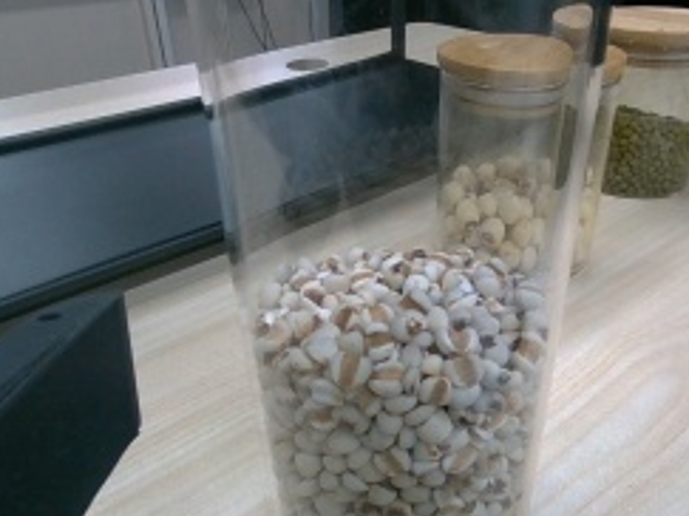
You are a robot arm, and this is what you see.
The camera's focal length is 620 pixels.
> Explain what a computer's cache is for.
It keeps frequently used data close at hand so it can be accessed faster.
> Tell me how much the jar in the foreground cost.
Can't tell from the photo.
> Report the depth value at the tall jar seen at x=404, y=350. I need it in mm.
108 millimeters.
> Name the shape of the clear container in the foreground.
A cylinder.
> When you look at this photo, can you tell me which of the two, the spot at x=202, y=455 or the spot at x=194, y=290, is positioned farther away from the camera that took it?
The spot at x=194, y=290.
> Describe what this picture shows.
A clear container of pale grains stands on a light wood-grain table, with wooden-lidded jars of other dried foods and some dark objects behind it.
